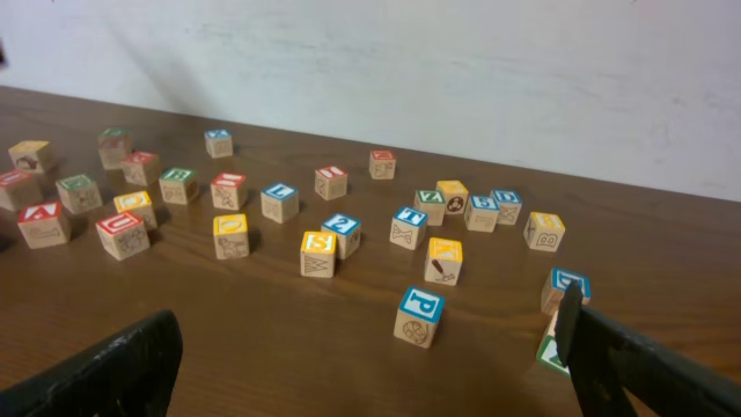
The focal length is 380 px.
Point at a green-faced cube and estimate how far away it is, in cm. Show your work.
Position in the image: (178, 184)
Endpoints: (179, 168), (179, 203)
Apparent span = 203 - 168 = 35 px
Actual span ≈ 4.0 cm
Distance = focal length × actual span / apparent span = 380 × 4.0 / 35 = 43.4 cm
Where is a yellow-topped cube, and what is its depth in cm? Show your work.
Position in the image: (229, 225)
Endpoints: (229, 214), (233, 257)
Apparent span = √((233 - 229)² + (257 - 214)²) = 43 px
Actual span ≈ 4.1 cm
Distance = focal length × actual span / apparent span = 380 × 4.1 / 43 = 36.2 cm
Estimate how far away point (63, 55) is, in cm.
66.4
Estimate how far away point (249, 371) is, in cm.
26.5
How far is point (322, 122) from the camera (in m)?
0.627
